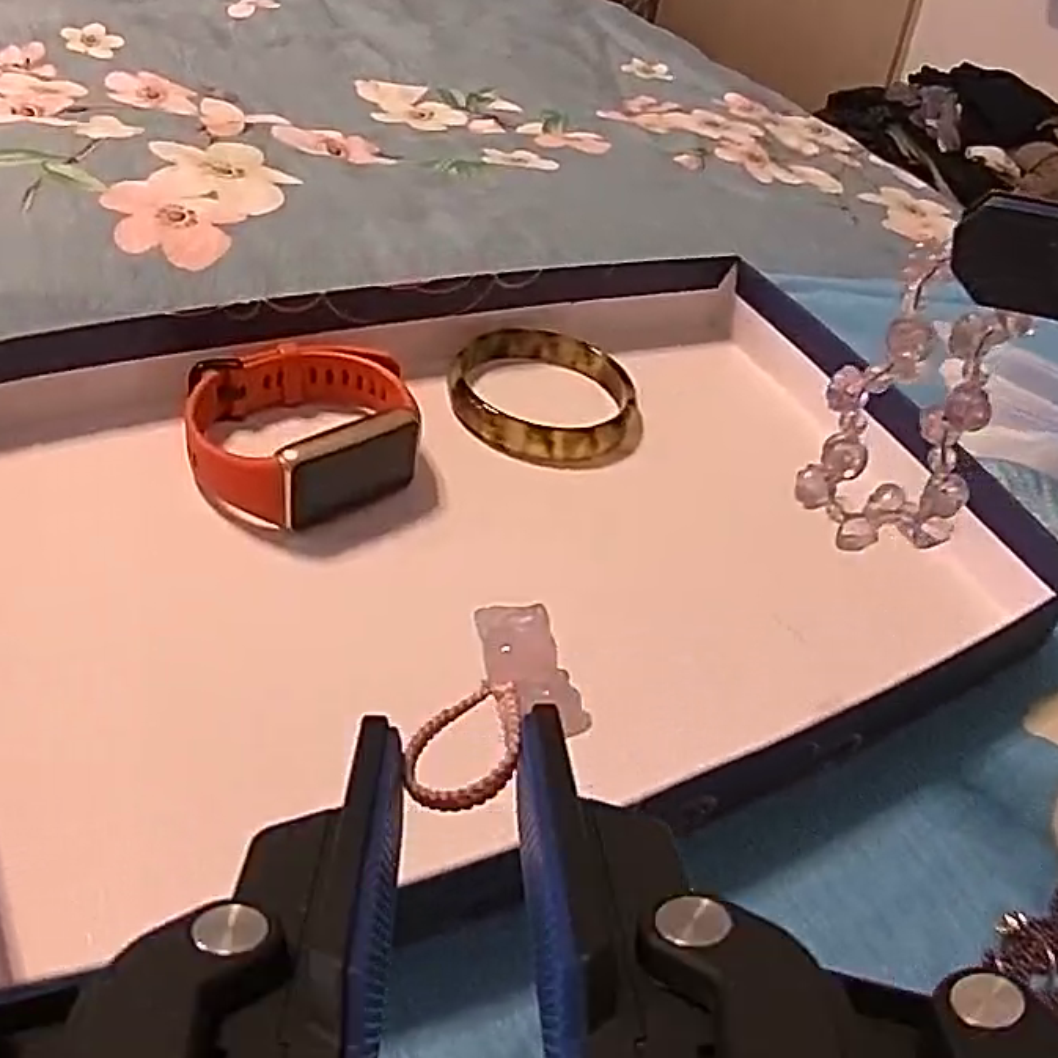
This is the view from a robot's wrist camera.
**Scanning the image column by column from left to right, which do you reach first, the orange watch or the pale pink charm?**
The orange watch.

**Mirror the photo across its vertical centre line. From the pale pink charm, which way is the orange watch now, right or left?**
Right.

